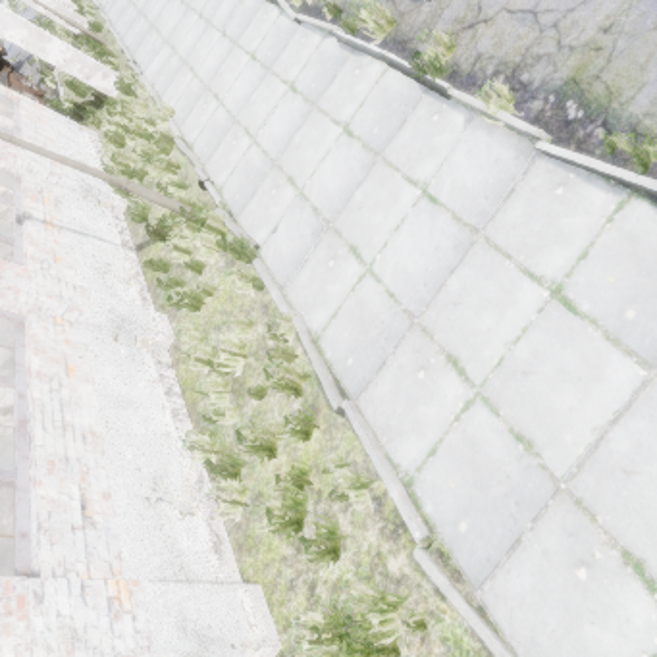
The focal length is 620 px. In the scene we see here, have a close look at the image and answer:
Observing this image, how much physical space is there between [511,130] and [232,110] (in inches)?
243

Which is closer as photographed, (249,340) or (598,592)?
(598,592)

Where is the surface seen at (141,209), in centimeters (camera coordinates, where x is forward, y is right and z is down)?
(1121, -331, -221)

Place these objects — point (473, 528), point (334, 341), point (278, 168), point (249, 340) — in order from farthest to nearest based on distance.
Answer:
point (278, 168)
point (249, 340)
point (334, 341)
point (473, 528)

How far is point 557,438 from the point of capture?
14.5ft

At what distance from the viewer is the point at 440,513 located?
504cm

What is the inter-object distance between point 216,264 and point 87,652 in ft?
16.8

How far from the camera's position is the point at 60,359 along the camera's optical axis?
7.59 m

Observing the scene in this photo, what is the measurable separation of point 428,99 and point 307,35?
3667 mm

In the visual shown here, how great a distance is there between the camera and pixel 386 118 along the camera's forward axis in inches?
277

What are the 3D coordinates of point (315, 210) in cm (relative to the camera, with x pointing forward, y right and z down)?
(755, -15, -149)

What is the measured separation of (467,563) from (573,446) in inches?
46.4

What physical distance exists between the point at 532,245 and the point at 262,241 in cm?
414

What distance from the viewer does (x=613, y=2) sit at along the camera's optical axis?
5.01 metres

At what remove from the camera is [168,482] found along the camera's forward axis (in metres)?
7.03

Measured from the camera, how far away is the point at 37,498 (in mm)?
5901

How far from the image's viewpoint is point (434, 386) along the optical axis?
17.8 feet

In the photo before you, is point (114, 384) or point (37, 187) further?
point (37, 187)

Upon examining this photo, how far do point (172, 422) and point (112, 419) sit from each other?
79cm

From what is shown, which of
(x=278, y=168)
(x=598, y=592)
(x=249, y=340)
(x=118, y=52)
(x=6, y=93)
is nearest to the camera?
(x=598, y=592)

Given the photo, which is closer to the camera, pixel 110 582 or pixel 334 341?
pixel 110 582

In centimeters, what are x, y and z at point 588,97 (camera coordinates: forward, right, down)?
(496, 229, -203)

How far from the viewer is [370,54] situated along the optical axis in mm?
7614
